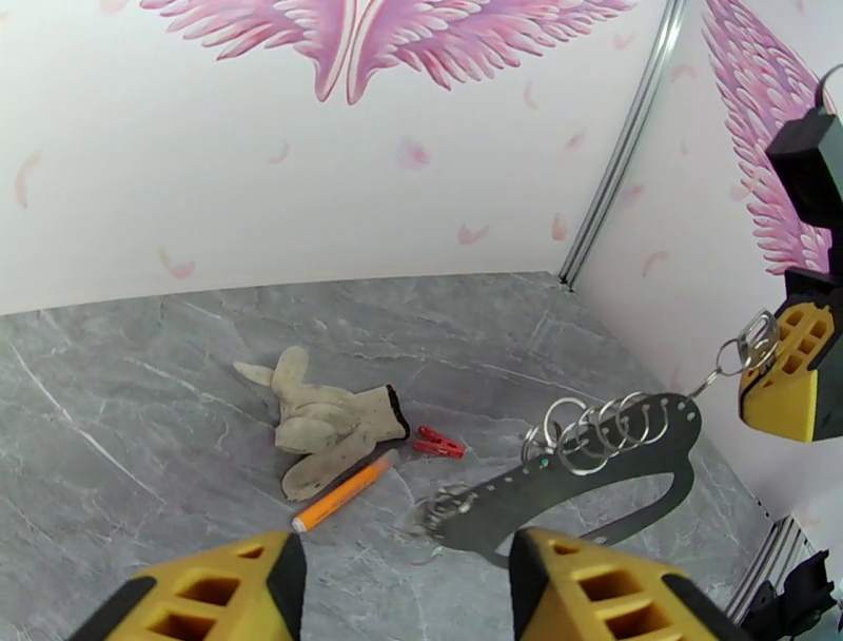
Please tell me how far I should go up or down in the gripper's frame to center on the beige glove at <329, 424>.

Down: 6.9 in

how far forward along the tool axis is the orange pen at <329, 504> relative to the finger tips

~7.8 in

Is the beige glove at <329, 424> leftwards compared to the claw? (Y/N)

Y

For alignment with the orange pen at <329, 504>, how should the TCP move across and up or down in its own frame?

Left: 3.0 in, then down: 8.8 in

